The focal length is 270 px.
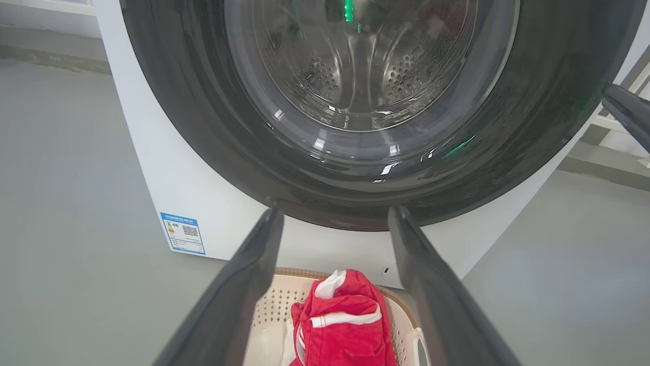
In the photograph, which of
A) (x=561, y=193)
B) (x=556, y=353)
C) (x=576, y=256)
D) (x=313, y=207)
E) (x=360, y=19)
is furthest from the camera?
(x=561, y=193)

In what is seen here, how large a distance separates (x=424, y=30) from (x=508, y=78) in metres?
0.10

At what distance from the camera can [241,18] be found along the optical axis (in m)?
0.29

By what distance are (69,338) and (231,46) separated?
0.55 m

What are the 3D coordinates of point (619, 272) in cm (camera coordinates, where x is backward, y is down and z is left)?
(-71.8, 26.0, -84.8)

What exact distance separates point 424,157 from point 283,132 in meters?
0.19

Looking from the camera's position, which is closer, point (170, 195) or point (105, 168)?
point (170, 195)

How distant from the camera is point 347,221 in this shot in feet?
1.34

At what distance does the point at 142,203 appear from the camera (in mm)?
694

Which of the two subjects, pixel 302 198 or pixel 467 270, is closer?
pixel 302 198

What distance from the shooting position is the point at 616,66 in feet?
0.74

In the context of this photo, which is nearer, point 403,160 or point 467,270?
point 403,160

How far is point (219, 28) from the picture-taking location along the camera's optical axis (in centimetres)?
28.8

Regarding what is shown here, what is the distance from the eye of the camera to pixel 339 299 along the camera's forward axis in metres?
0.39

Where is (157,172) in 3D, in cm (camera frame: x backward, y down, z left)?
(-43.8, -1.6, 26.9)

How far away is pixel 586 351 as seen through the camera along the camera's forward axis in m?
0.54

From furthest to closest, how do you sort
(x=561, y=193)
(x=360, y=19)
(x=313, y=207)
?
(x=561, y=193)
(x=313, y=207)
(x=360, y=19)

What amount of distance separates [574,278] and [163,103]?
0.99 meters

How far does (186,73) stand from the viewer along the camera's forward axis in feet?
0.97

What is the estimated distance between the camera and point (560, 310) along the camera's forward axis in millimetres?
607

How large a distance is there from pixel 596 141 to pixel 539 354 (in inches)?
50.66

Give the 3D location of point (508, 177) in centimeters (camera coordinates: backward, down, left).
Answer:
(-32.1, -0.7, -22.5)

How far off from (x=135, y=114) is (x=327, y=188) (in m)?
0.28
